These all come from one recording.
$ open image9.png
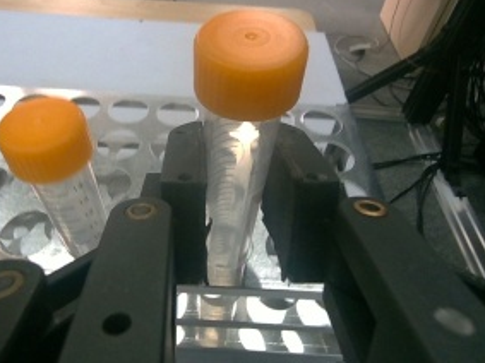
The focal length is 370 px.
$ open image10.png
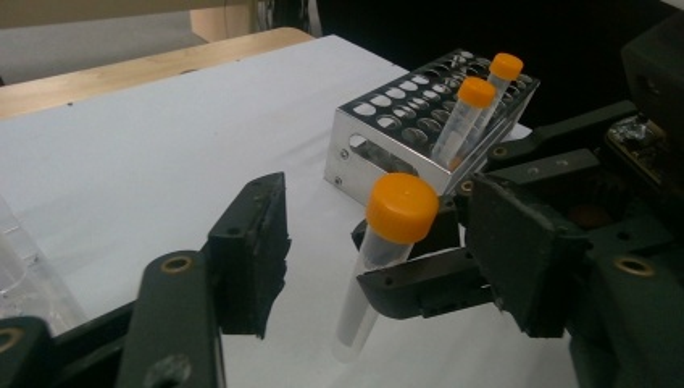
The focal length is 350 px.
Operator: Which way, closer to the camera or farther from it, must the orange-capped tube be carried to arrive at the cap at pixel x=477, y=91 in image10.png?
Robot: Farther
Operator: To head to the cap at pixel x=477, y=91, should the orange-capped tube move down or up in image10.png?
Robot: Up
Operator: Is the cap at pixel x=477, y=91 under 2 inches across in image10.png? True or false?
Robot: True
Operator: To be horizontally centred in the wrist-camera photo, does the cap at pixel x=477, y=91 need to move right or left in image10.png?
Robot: Left
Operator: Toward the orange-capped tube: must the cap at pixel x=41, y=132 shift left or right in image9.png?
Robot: Right
